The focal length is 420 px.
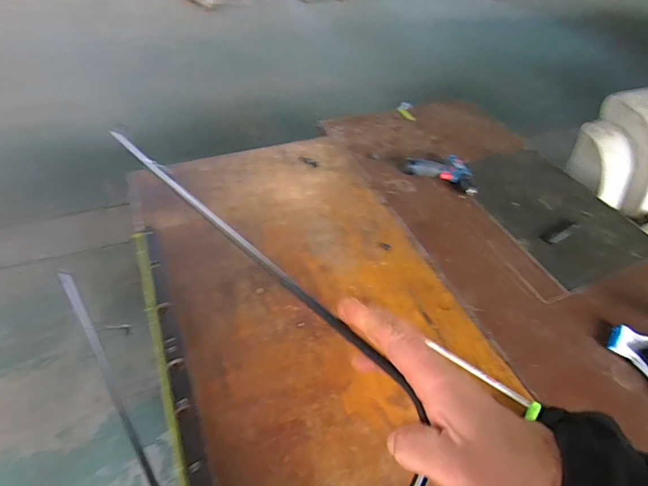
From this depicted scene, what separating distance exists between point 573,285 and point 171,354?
0.96m

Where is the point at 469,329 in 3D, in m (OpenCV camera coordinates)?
(0.326, 0.193, 0.917)

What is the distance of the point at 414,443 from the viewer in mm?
274

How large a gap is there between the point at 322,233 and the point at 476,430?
875 mm

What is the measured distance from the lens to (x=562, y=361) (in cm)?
86.3

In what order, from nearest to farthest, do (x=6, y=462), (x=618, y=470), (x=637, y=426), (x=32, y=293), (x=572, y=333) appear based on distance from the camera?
(x=618, y=470)
(x=637, y=426)
(x=572, y=333)
(x=6, y=462)
(x=32, y=293)

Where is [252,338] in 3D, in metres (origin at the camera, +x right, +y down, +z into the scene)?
(-0.149, 0.201, 0.911)

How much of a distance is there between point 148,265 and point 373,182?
668mm

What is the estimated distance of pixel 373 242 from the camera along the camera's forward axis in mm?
1114

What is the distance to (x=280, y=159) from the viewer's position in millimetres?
1354

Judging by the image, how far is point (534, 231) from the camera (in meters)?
1.13

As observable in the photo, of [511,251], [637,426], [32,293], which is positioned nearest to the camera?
[637,426]

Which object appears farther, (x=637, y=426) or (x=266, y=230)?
(x=266, y=230)

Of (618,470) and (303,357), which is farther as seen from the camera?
(303,357)

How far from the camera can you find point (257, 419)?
0.78 m

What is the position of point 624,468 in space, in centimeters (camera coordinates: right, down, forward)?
(21.8, 16.4, 28.8)

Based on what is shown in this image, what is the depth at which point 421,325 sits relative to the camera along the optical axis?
92.7cm

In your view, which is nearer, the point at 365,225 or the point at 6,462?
the point at 365,225

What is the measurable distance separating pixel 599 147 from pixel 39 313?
2205 millimetres

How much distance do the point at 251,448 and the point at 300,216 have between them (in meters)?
0.61

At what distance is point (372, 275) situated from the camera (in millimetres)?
1024

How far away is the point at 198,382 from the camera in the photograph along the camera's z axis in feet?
2.70

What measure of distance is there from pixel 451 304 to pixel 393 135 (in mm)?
727
